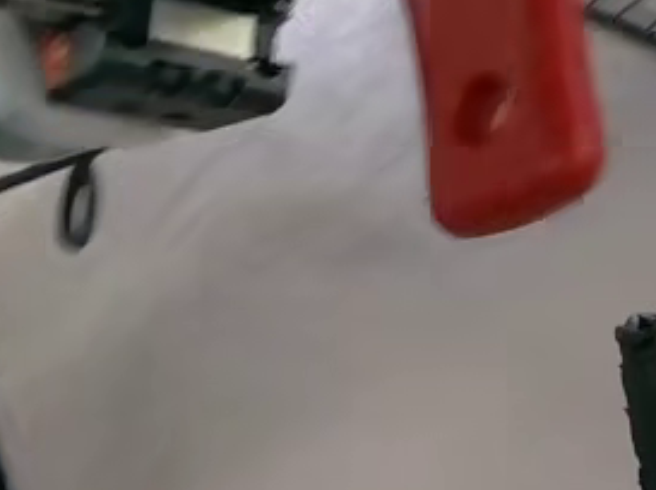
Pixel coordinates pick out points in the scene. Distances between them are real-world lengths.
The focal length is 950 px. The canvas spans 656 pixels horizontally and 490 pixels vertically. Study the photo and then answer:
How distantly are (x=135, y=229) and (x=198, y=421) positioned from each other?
99mm

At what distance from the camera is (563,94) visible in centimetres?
9.5

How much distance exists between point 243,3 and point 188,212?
182 mm

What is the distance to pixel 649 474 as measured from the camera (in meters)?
0.099

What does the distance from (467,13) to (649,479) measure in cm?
5.0

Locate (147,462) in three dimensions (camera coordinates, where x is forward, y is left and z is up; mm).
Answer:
(256, 49, -60)

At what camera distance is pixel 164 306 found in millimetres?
297

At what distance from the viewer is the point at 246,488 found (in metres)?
0.234

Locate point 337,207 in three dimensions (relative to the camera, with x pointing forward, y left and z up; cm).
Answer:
(28.7, -0.2, 1.1)

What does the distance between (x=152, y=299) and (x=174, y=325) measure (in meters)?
0.017

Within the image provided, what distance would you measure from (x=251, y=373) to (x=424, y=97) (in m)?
0.169

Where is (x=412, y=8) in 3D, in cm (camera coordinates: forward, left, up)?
(10.2, -0.9, 2.5)

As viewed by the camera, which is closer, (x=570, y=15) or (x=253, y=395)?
(x=570, y=15)

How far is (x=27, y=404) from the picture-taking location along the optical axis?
0.297 m

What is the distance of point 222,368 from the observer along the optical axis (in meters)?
0.267

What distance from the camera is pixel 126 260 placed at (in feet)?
1.063

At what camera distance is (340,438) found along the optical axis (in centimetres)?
23.0

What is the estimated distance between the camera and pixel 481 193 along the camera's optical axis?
99 mm
